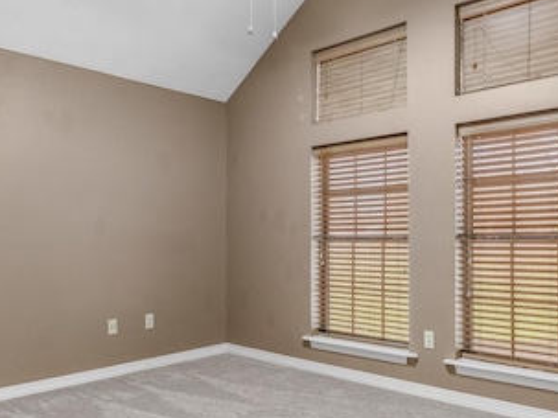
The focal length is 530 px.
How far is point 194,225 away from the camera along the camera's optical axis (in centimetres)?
528

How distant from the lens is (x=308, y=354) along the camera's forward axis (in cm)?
461

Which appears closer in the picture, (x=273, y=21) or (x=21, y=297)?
(x=21, y=297)

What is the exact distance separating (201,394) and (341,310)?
1365mm

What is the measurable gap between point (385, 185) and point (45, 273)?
9.14ft

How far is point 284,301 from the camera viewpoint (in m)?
4.86

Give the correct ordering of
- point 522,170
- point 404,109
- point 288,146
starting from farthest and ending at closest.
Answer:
point 288,146, point 404,109, point 522,170

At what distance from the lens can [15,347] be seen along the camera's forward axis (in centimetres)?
410

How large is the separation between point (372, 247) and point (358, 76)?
1.44m

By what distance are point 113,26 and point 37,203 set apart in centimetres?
151

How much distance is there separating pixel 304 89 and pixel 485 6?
66.2 inches

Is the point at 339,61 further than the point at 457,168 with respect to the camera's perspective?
Yes

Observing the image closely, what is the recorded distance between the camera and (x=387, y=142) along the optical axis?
13.9 feet

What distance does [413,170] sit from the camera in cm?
396

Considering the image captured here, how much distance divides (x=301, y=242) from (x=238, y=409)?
1669mm

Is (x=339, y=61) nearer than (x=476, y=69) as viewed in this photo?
No

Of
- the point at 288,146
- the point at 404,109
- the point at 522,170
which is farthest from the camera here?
the point at 288,146

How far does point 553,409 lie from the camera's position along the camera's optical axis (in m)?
3.12

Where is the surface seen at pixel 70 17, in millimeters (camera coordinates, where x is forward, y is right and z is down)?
(4191, -1527, -1408)

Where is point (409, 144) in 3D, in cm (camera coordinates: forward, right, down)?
(399, 100, -48)

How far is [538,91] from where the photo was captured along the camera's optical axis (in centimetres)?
330

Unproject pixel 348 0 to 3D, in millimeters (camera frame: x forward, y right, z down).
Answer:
(4516, 603, -1719)

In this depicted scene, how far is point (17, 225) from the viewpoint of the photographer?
4.18 m
